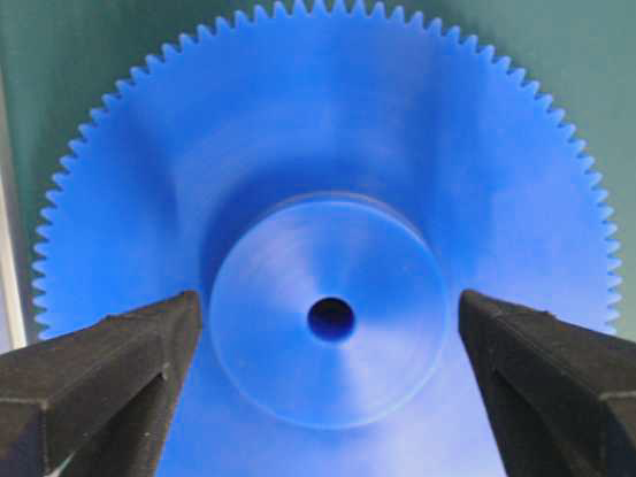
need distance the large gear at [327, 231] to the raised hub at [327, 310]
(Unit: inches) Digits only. 1.0
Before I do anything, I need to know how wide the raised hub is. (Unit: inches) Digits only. 2.4
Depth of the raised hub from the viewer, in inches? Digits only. 7.8
